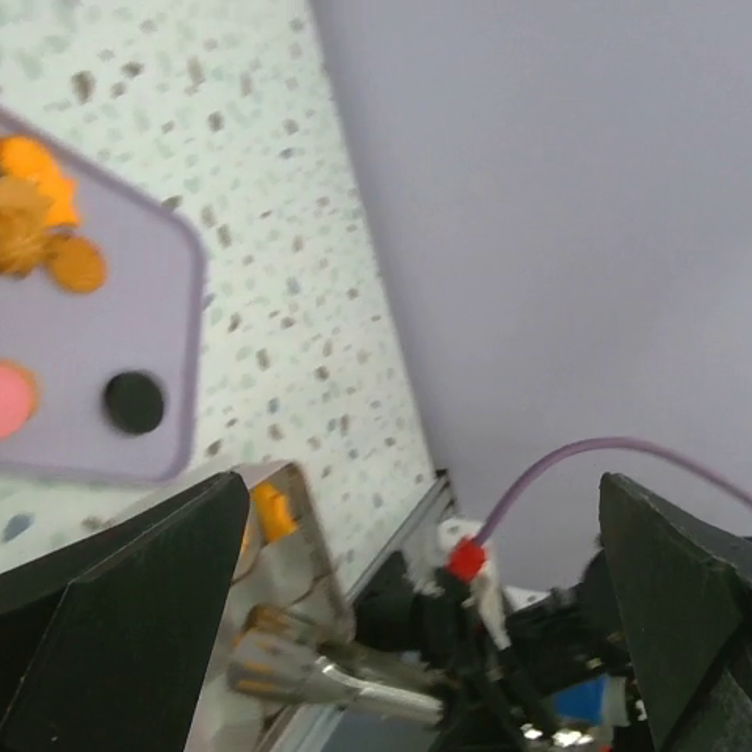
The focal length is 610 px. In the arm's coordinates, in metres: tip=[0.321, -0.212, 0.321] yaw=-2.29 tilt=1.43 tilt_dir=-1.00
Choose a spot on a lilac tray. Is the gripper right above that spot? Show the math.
Lilac tray: pixel (138, 325)
Spot straight below the gripper: left of the picture
Error right in the picture ~ 0.135 m
Error up in the picture ~ 0.185 m
Picture right, in the arm's axes = (cos(yaw), sin(yaw)) = (cos(-2.29), sin(-2.29)) = (-0.659, -0.752)
Picture up, in the arm's axes = (-sin(yaw), cos(yaw)) = (0.752, -0.659)
Move = error right * picture right + error up * picture up = 0.135 * (-0.659, -0.752) + 0.185 * (0.752, -0.659) = (0.050, -0.223) m
New position = tip + move = (0.321, -0.212) + (0.050, -0.223) = (0.371, -0.435) m
Length of the move = sqrt(0.050**2 + (-0.223)**2) = 0.229 m
Lined up (within 0.02 m)? 0.229 >= 0.02, so no
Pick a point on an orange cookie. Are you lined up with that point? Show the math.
Orange cookie: pixel (75, 265)
Spot straight below the gripper: left of the picture
Error right in the picture ~ 0.074 m
Error up in the picture ~ 0.198 m
Picture right, in the arm's axes = (cos(yaw), sin(yaw)) = (cos(-2.29), sin(-2.29)) = (-0.659, -0.752)
Picture up, in the arm's axes = (-sin(yaw), cos(yaw)) = (0.752, -0.659)
Move = error right * picture right + error up * picture up = 0.074 * (-0.659, -0.752) + 0.198 * (0.752, -0.659) = (0.100, -0.186) m
New position = tip + move = (0.321, -0.212) + (0.100, -0.186) = (0.421, -0.398) m
Length of the move = sqrt(0.100**2 + (-0.186)**2) = 0.211 m
Lined up (within 0.02 m)? 0.211 >= 0.02, so no
